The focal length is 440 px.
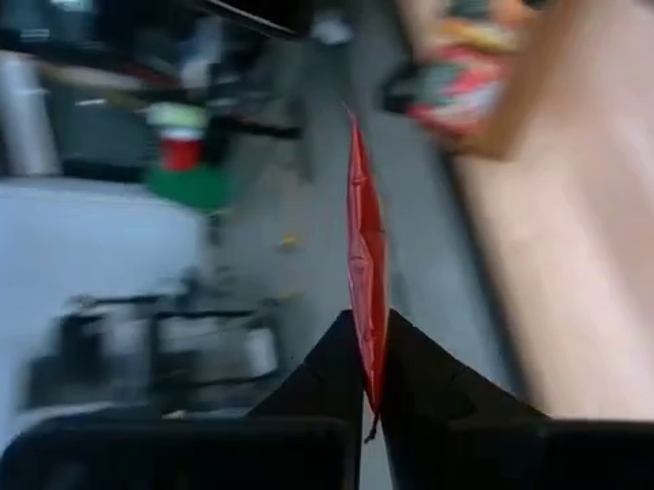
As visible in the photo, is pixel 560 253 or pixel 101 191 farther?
pixel 101 191

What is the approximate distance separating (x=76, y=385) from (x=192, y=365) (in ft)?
2.580

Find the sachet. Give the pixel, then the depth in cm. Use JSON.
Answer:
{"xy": [364, 272], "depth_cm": 8.5}

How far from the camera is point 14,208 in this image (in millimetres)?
3482

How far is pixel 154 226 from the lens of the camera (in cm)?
389.5

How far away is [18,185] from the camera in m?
3.504

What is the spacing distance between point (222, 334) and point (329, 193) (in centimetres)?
167.5

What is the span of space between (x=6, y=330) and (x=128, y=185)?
4.799ft

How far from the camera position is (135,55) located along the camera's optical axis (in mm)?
2712

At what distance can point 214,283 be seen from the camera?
13.007ft

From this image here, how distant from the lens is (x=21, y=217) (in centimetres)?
349.3

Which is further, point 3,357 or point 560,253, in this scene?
point 3,357

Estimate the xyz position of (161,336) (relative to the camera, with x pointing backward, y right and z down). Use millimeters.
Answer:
(-3334, -1252, 697)

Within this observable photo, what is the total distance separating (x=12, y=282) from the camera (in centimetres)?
338.2

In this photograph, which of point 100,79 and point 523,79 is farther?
point 100,79

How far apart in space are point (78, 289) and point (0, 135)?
4.276 ft

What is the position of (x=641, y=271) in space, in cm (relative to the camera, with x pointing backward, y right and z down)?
(-29.7, 21.5, 1.8)

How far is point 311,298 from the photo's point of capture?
2.583m
